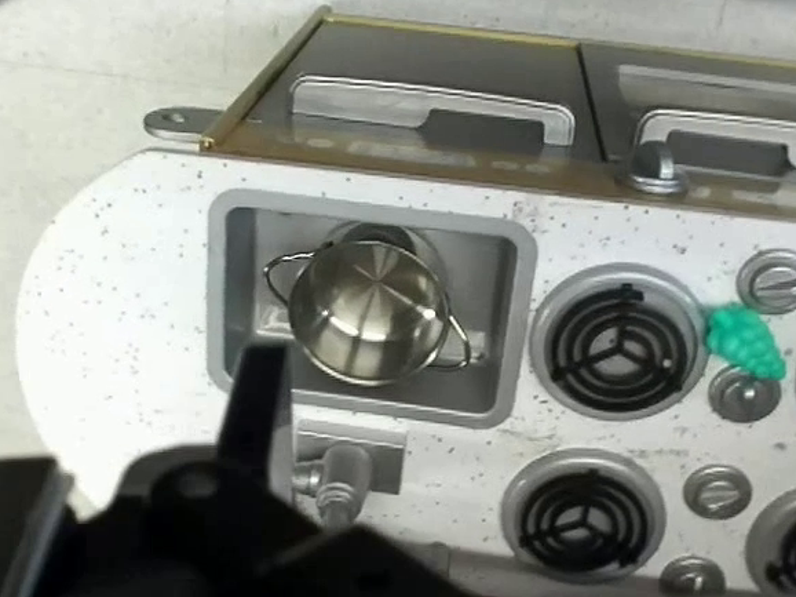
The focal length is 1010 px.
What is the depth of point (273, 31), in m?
1.345
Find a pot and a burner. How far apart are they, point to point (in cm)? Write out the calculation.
Pot: at (369, 310), depth ≈ 83.7 cm
Burner: at (620, 350), depth ≈ 78.1 cm
Difference in the image plane ≈ 19.7 cm
Depth difference = 83.7 − 78.1 = 5.6 cm
Total distance = √(difference in the image plane² + depth difference²) = √(19.7² + 5.6²) = 20.5 cm
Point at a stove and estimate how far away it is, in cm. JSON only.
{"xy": [668, 443], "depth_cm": 81.7}
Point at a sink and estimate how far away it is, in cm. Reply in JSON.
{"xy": [485, 255], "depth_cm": 80.3}
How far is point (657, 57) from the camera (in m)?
1.227
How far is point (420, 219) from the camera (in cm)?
77.2
